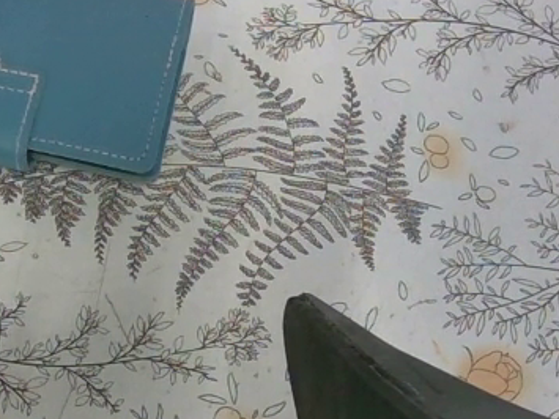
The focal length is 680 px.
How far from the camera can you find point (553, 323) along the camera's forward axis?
0.247m

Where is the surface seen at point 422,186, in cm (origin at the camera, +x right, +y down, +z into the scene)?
(4.9, -0.8, 25.6)

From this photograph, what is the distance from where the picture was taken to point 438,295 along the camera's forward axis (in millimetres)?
243

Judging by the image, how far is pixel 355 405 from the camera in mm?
103

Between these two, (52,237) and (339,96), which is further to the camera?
(339,96)

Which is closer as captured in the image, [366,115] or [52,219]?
[52,219]

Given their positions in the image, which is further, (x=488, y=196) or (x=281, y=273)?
(x=488, y=196)

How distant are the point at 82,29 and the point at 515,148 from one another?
162mm

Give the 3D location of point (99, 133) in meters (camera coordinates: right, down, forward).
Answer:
(-0.058, -0.025, 0.213)

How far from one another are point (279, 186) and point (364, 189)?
30mm

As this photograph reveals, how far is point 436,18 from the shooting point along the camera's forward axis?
0.283 meters

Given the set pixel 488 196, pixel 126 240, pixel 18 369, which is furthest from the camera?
pixel 488 196

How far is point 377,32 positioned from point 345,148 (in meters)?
0.052

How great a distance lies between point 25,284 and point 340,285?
0.347 feet

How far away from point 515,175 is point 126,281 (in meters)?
0.144

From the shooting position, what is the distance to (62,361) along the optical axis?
8.25 inches

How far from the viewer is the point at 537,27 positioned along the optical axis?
290 mm

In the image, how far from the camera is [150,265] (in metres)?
0.227

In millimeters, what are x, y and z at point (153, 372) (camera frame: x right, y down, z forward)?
(-41, 52, 215)

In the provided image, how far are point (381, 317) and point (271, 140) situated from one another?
0.072m

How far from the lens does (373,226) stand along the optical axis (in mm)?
247

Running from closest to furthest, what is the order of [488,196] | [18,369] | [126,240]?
1. [18,369]
2. [126,240]
3. [488,196]

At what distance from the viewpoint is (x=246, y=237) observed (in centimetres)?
23.7
